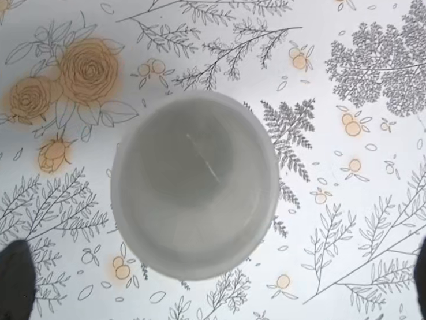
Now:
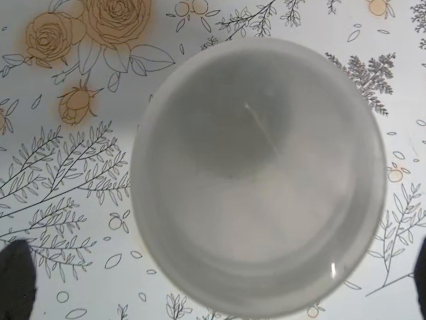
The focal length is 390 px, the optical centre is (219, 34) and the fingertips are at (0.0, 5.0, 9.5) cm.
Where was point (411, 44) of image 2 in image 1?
[326, 90]
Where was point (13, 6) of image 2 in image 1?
out of view
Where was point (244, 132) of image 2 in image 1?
[195, 169]
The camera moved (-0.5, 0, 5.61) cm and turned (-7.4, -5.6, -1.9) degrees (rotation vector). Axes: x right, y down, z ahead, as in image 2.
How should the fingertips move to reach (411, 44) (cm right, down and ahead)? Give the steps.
Same point in image 1: (326, 90)
Lens distortion: small
Without the rotation = (326, 90) rotated by (7.4, 5.6, 1.9) degrees = (366, 44)
Shift in x = 366 - 411 = -45 px
Pixels from centre = 366 - 219 = 147 px
Depth = (focal length × move right - pixels from centre × move ahead) / shift = (390 × (-0.5) - 147 × 5.61) / (-45) = (-195 - 824.67) / (-45) = -1019.67 / (-45) = 22.7 cm
Right of the camera = (x - centre x) × depth / focal length = (411 - 219) × 22.7 / 390 = 11.2 cm
Down from the camera = (y - centre y) × depth / focal length = (44 - 34) × 22.7 / 390 = 0.6 cm
Offset = (right, down, depth) - fingertips = (11.2, 0.6, 22.7) - (0.0, 5.0, 9.5) = (11.2, -4.4, 13.2) cm
Between the fingers? no
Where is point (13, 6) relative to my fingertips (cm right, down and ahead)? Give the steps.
Same point in image 1: out of view, so can't triangulate
Depth by eye ≈ 22.5 cm
Right of the camera = (x - centre x) × depth / focal length = (13 - 219) × 22.5 / 390 = -11.9 cm
Down from the camera = (y - centre y) × depth / focal length = (6 - 34) × 22.5 / 390 = -1.6 cm
Offset = (right, down, depth) - fingertips = (-11.9, -1.6, 22.5) - (0.0, 5.0, 9.5) = (-11.9, -6.6, 13.0) cm
Between the fingers? no
